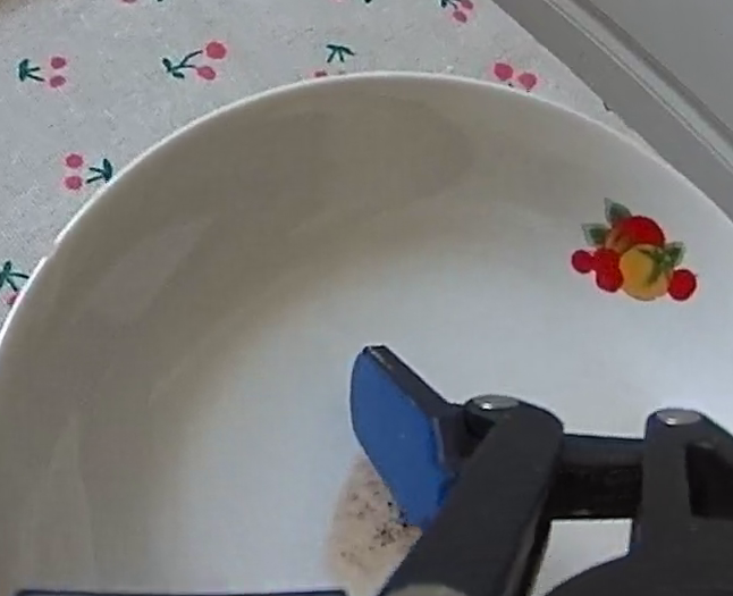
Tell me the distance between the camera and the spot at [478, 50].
0.241 meters
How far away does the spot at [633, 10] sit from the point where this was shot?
0.753 meters
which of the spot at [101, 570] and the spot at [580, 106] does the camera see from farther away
the spot at [580, 106]
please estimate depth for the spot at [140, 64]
0.208 meters
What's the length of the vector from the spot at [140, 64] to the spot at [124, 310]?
0.084 meters
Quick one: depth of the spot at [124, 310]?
0.154 meters
